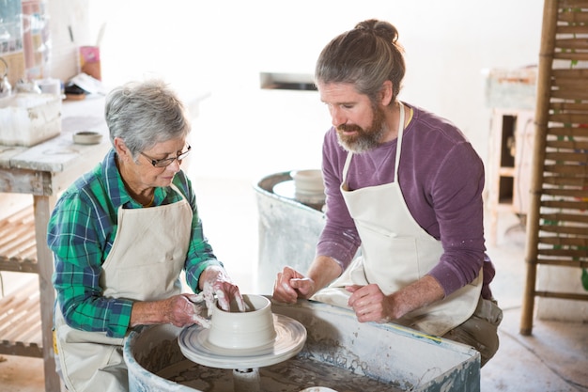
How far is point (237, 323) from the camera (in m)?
2.176
